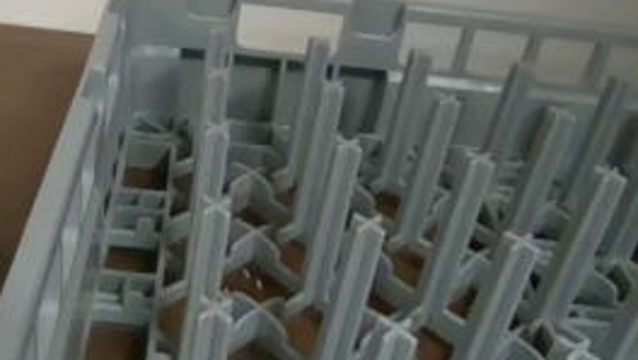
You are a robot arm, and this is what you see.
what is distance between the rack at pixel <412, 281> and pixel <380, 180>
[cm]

~7.7cm

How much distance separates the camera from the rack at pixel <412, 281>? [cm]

That's 39.7cm.

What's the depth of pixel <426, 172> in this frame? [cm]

The depth is 40.7cm.

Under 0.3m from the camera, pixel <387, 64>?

No.

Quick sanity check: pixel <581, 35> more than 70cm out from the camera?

No.

